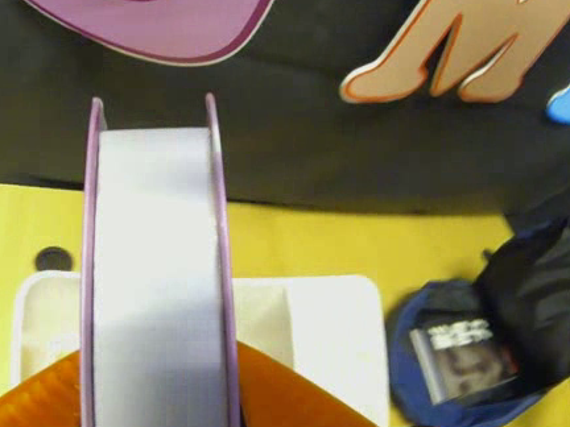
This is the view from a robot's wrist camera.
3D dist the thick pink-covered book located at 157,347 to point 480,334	0.605 m.
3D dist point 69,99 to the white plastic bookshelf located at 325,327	0.365 m.
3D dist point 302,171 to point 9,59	0.387 m.
